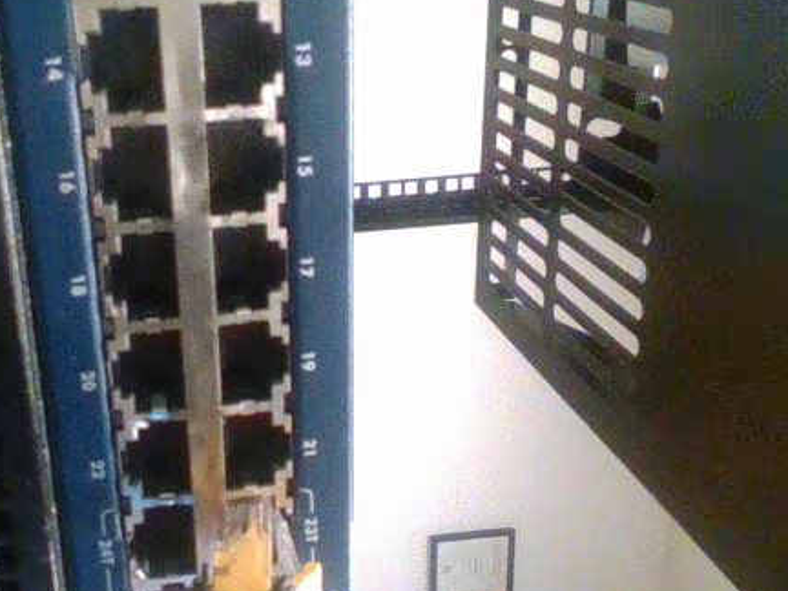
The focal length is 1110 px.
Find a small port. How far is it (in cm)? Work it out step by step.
Location: (256, 360)
Edges: (252, 323), (256, 399)
Size in pixels = sqrt((256 - 252)^2 + (399 - 323)^2) = 76 px
Real size: about 1.1 cm
Depth = focal length * real size / size in pixels = 1110 * 1.1 / 76 = 16.1 cm
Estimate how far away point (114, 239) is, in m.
0.15
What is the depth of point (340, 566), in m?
0.17
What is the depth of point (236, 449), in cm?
16.5
